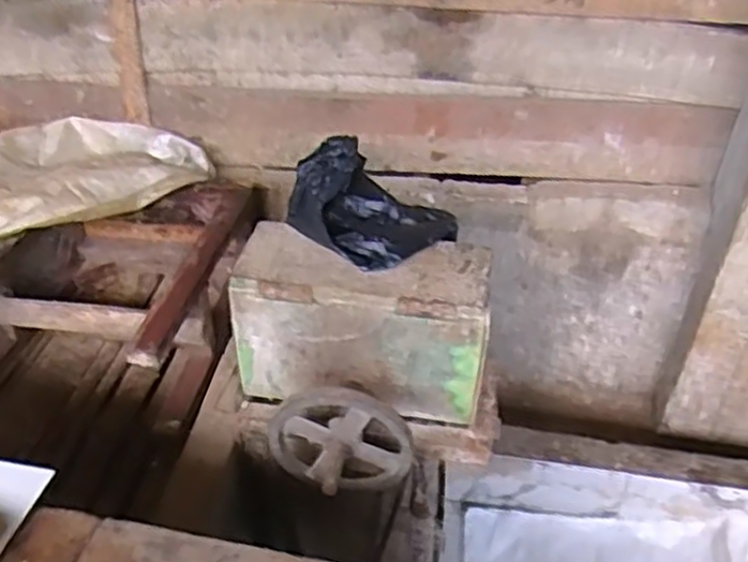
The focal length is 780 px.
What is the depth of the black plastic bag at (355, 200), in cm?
109.7
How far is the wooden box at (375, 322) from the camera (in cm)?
111.5
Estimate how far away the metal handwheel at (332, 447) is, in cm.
103.9
